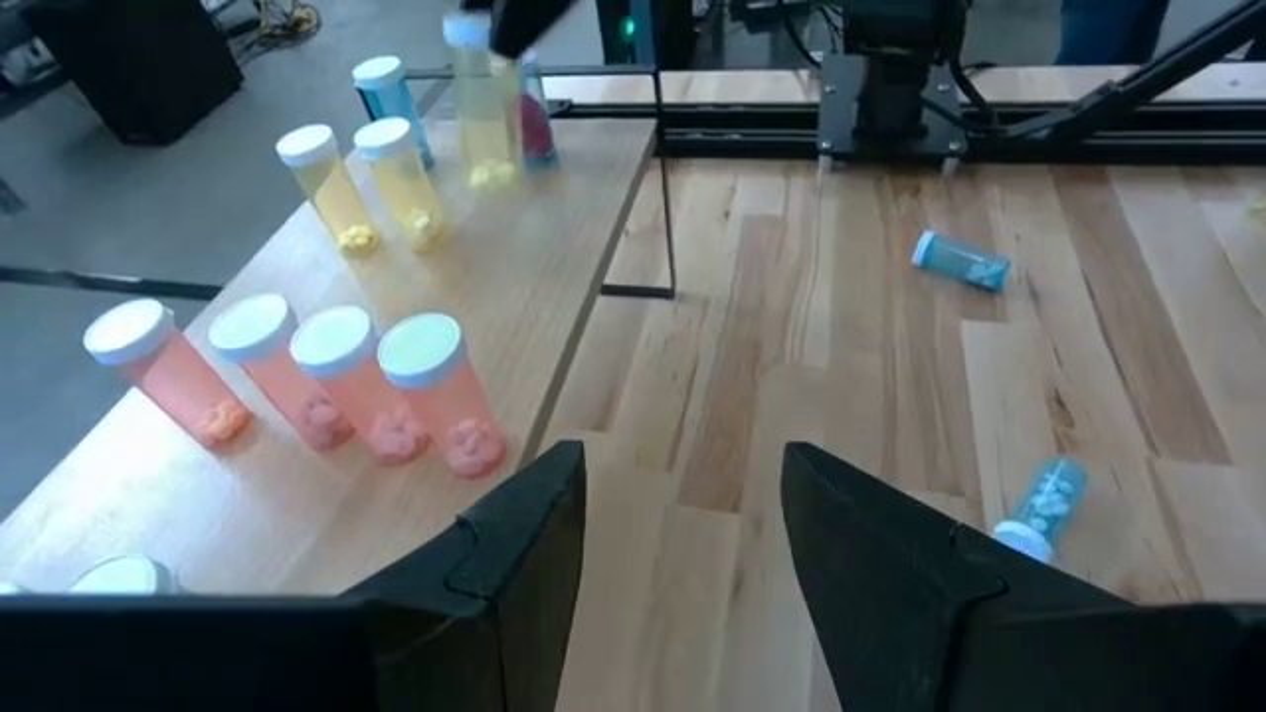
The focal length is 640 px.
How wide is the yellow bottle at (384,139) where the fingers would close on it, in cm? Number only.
2.3
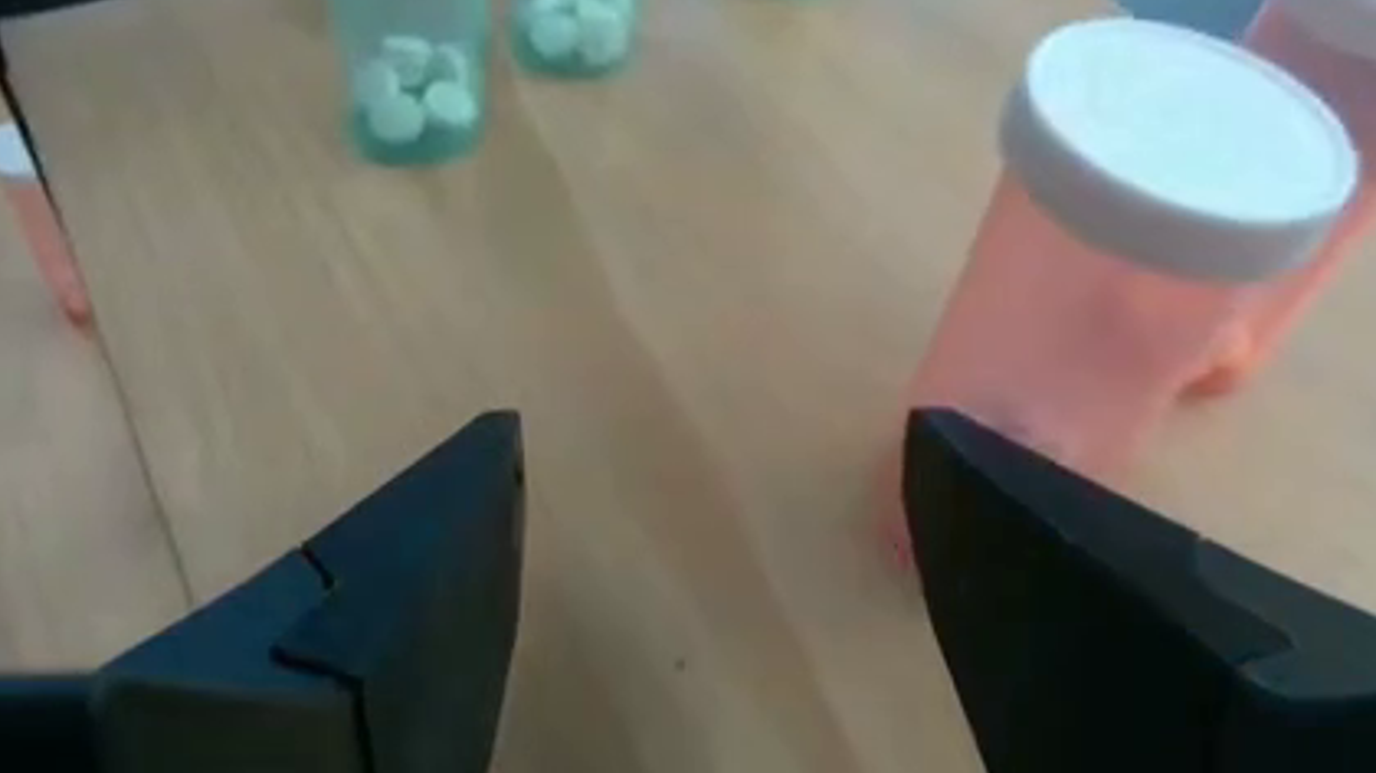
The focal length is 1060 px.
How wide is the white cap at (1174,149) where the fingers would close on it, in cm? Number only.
2.5
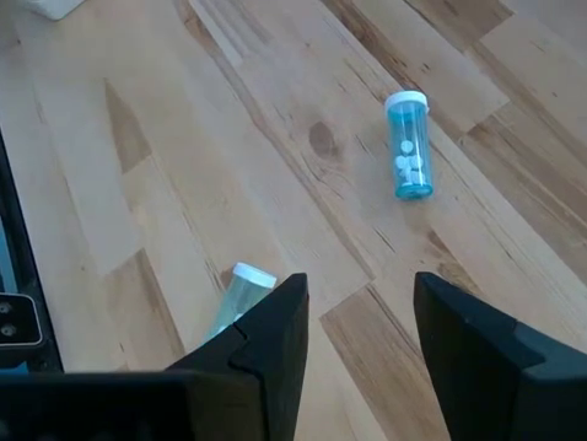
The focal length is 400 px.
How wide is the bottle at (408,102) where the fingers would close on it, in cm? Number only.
2.4
